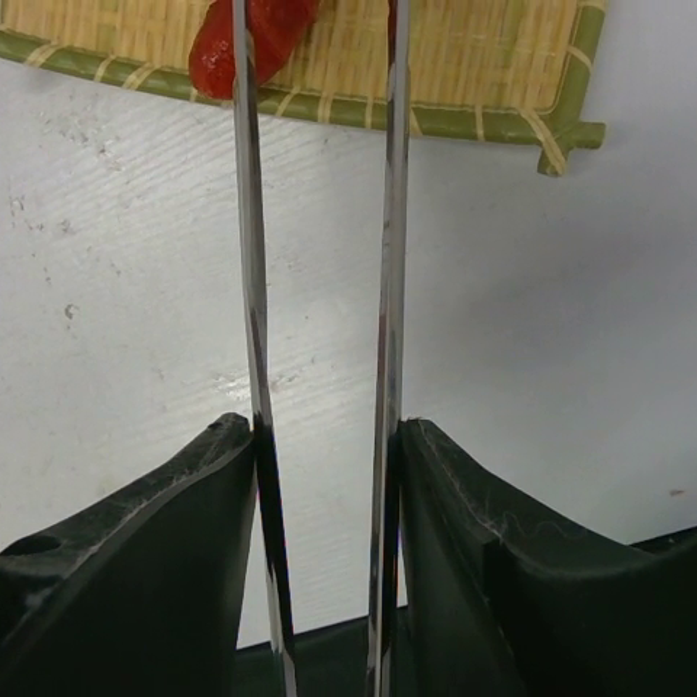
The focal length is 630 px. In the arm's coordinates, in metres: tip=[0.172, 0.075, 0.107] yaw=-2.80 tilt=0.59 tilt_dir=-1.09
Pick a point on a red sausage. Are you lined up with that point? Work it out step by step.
Red sausage: at (215, 54)
Where the gripper would land: (352, 316)
Offset right in the picture ≈ -0.043 m
Offset up in the picture ≈ 0.093 m
Picture right, in the arm's axes = (cos(yaw), sin(yaw)) = (cos(-2.80), sin(-2.80)) = (-0.942, -0.335)
Picture up, in the arm's axes = (-sin(yaw), cos(yaw)) = (0.335, -0.942)
Move = offset right × picture right + offset up × picture up = -0.043 × (-0.942, -0.335) + 0.093 × (0.335, -0.942) = (0.072, -0.073) m
Goal = tip + move = (0.172, 0.075) + (0.072, -0.073) = (0.244, 0.002) m
Distance to move = √(0.072² + (-0.073)²) = 0.103 m
Lined up (within 0.02 m)? 0.103 ≥ 0.02, so no
